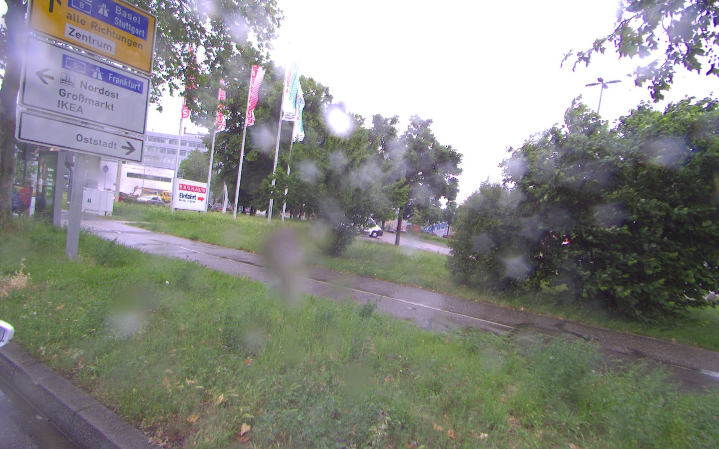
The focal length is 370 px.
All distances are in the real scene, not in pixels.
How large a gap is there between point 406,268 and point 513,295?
3.61m

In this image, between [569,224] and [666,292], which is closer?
[666,292]

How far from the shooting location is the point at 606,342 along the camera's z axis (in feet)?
21.0

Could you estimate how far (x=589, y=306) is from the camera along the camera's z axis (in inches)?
332

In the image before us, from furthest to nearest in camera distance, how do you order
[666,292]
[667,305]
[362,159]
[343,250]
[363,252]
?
1. [363,252]
2. [343,250]
3. [362,159]
4. [666,292]
5. [667,305]

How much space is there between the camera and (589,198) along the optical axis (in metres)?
8.20

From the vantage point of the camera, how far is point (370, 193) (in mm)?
12592

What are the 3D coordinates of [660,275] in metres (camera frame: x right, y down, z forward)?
(5.98, 0.80, 7.39)

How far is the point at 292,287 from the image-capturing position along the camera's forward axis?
7811mm

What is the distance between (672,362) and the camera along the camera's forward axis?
561 centimetres

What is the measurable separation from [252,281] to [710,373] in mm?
7481

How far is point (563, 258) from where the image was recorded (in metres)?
8.43

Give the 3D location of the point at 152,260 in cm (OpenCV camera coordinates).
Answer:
(-459, 54, 814)

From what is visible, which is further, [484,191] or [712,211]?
[484,191]

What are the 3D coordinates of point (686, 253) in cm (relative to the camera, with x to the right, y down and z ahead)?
(611, 34, 695)

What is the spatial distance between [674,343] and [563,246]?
3.05m

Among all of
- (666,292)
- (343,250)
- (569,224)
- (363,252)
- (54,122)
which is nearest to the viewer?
(54,122)

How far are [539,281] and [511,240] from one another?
233 cm

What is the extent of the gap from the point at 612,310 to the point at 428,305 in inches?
164

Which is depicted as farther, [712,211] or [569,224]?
[569,224]

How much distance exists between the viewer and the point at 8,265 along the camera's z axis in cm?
583

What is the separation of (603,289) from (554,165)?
288cm

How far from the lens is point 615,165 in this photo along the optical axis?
25.5 ft
